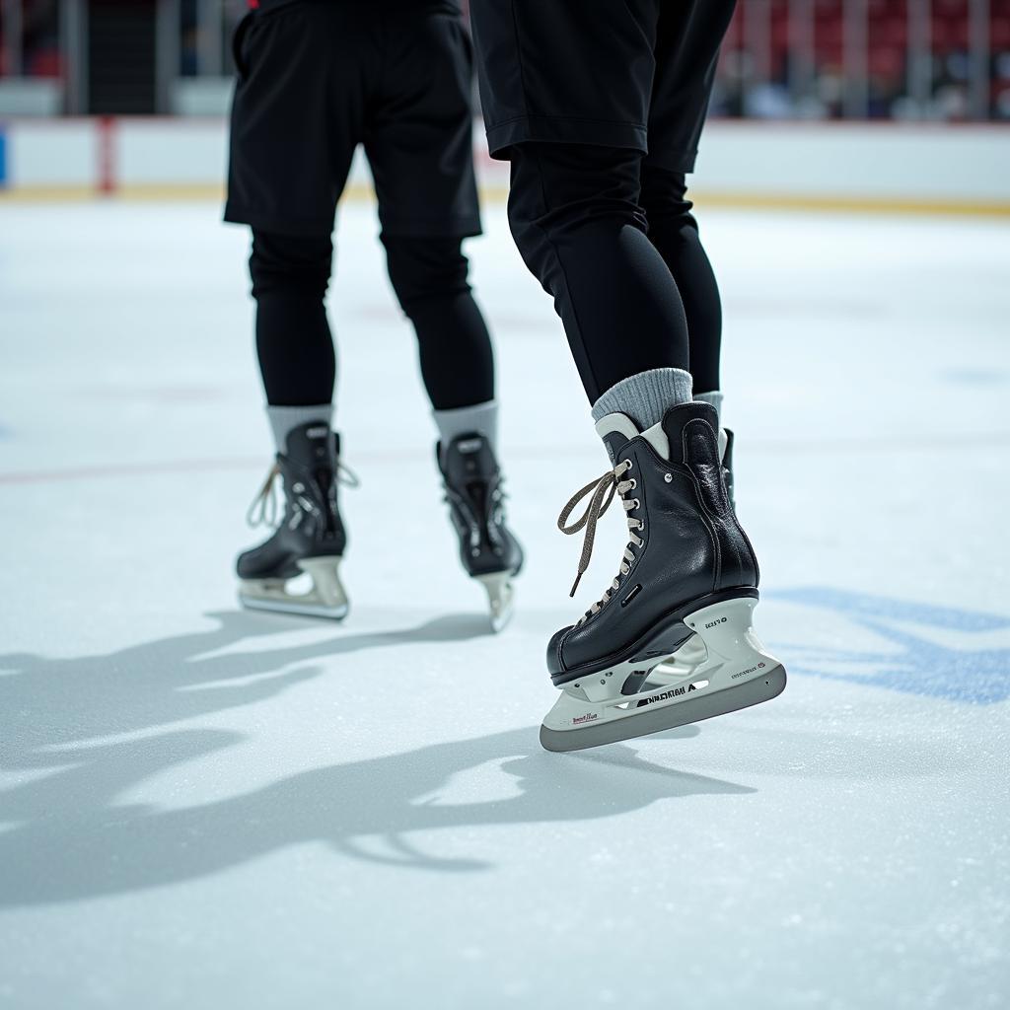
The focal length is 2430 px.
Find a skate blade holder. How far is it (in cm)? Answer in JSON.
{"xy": [678, 701], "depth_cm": 220.9}
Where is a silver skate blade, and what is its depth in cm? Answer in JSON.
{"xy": [668, 714], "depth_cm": 221.5}
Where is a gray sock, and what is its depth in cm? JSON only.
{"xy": [645, 396], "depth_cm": 222.5}
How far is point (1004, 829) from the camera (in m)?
2.051
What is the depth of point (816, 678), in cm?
252.7
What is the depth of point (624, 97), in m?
2.242
